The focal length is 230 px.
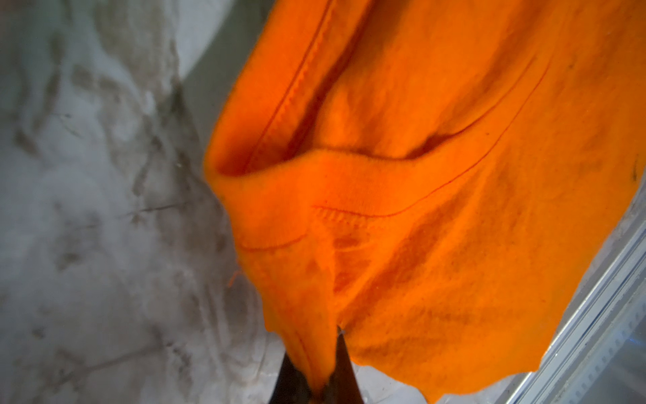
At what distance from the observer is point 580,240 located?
0.131 m

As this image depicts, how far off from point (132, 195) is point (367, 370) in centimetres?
13.1

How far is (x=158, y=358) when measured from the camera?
0.282 ft

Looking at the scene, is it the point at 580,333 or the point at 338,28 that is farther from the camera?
the point at 580,333

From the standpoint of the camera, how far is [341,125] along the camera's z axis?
70mm

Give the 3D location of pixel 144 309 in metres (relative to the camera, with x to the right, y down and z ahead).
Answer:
(-0.062, 0.034, 0.080)

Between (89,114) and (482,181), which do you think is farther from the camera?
(482,181)

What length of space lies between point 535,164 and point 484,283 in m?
0.058

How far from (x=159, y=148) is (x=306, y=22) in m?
0.058

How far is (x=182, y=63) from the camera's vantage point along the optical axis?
6.7 centimetres

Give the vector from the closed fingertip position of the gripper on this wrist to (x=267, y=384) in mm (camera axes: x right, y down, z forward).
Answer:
(-24, 27, 10)

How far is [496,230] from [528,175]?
1.21 inches

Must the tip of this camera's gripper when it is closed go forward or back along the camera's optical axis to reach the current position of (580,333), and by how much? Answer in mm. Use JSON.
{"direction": "forward", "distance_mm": 115}

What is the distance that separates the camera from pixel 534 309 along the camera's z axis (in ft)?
0.436

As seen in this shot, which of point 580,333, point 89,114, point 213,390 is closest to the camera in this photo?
point 89,114

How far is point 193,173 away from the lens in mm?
75

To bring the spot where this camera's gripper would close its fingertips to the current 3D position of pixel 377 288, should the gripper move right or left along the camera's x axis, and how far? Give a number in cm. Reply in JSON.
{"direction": "right", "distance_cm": 2.4}

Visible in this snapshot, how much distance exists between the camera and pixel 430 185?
0.284 feet

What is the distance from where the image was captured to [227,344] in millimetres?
94

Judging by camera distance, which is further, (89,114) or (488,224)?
(488,224)

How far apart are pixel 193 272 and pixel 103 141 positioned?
0.047m

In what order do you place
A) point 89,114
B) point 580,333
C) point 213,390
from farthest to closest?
point 580,333, point 213,390, point 89,114

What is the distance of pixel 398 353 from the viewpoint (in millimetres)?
106

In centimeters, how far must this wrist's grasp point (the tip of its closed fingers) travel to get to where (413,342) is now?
4.5

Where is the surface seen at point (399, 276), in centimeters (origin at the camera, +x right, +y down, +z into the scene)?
(3.3, 2.7, 9.3)

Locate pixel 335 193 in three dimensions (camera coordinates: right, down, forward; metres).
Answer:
(0.005, -0.004, 0.074)

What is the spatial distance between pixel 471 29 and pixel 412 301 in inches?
3.76
